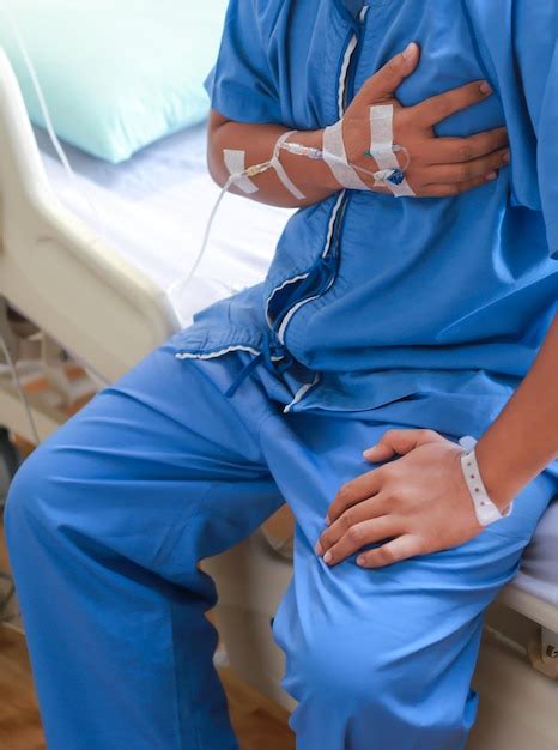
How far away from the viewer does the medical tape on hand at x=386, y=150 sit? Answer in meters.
The medical tape on hand at x=386, y=150 sits 1.67 metres from the camera.
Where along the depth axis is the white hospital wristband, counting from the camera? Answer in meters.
By my estimate, the white hospital wristband is 1.61 metres from the camera.
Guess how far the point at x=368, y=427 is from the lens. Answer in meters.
The range from the camera to the point at x=368, y=427 is 1.75 metres.
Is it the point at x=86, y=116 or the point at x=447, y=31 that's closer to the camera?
In this photo, of the point at x=86, y=116 and the point at x=447, y=31, the one closer to the camera is the point at x=447, y=31.
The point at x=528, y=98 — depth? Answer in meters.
Along the camera's viewing axis, the point at x=528, y=98 is 1.53 metres out.
